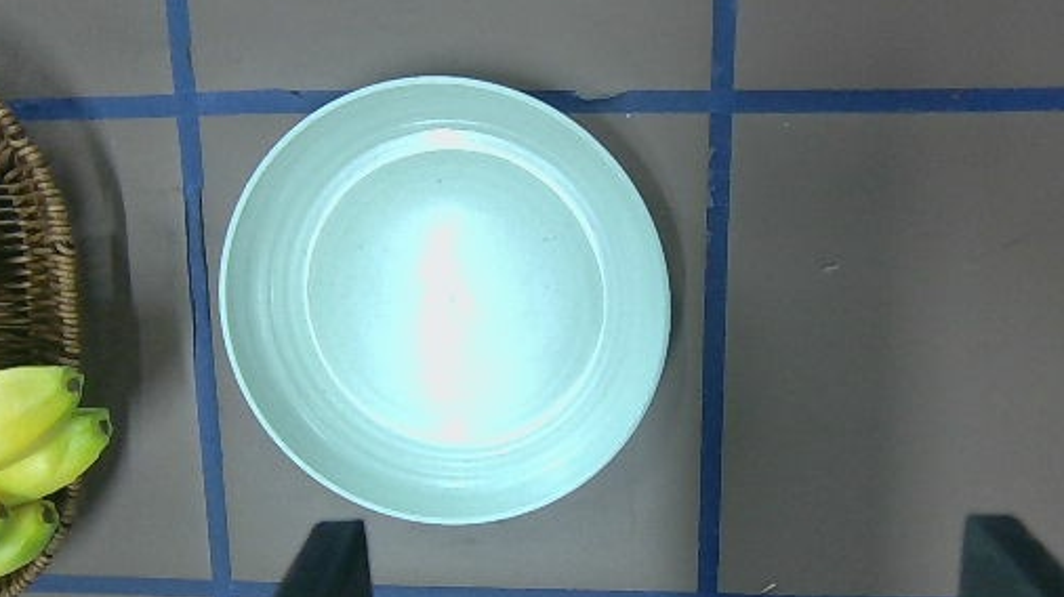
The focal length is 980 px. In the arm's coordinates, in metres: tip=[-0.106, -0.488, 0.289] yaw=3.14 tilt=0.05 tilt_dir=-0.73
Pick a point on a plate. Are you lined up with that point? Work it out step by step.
Plate: pixel (446, 286)
Going straight down, the gripper lands at: (655, 280)
Offset right in the picture ≈ -0.093 m
Offset up in the picture ≈ -0.004 m
Picture right, in the arm's axes = (cos(yaw), sin(yaw)) = (cos(3.14), sin(3.14)) = (-1.000, 0.002)
Picture up, in the arm's axes = (-sin(yaw), cos(yaw)) = (-0.002, -1.000)
Move = offset right × picture right + offset up × picture up = -0.093 × (-1.000, 0.002) + (-0.004) × (-0.002, -1.000) = (0.093, 0.004) m
New position = tip + move = (-0.106, -0.488) + (0.093, 0.004) = (-0.013, -0.484) m
Length of the move = √(0.093² + 0.004²) = 0.093 m
Lined up (within 0.02 m)? 0.093 ≥ 0.02, so no
